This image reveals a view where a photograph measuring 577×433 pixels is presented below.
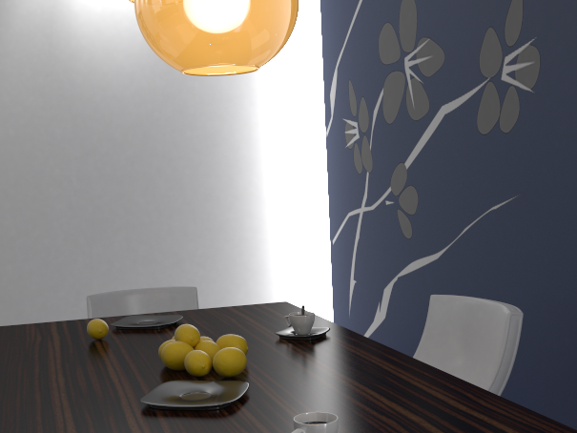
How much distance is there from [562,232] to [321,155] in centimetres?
292

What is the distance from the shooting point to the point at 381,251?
4.90 meters

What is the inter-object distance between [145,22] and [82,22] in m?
3.98

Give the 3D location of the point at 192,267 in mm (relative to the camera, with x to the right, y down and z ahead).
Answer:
(-661, 350, 5772)

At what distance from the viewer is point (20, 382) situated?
218cm

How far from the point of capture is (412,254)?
4.52 m

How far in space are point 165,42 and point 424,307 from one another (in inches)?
116

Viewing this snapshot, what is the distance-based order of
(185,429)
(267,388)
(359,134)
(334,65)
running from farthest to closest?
(334,65) > (359,134) > (267,388) > (185,429)

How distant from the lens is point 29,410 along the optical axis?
1904 mm

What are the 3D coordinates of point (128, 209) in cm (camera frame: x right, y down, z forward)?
(-107, -5, 563)

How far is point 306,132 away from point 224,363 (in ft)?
13.1

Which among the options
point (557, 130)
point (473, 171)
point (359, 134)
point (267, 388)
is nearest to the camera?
point (267, 388)

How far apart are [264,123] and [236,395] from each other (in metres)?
4.11

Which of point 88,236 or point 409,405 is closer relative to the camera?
point 409,405

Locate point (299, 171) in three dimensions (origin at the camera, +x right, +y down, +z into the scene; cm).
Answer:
(8, -32, 597)

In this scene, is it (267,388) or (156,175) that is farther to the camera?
(156,175)

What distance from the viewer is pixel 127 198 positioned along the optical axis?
18.5 feet

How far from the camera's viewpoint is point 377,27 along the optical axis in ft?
15.7

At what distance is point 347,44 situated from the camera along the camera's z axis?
5237 mm

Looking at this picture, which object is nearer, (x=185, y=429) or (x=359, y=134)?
(x=185, y=429)

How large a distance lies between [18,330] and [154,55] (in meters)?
3.04

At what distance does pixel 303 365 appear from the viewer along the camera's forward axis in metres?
2.26

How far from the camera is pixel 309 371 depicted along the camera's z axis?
219 centimetres
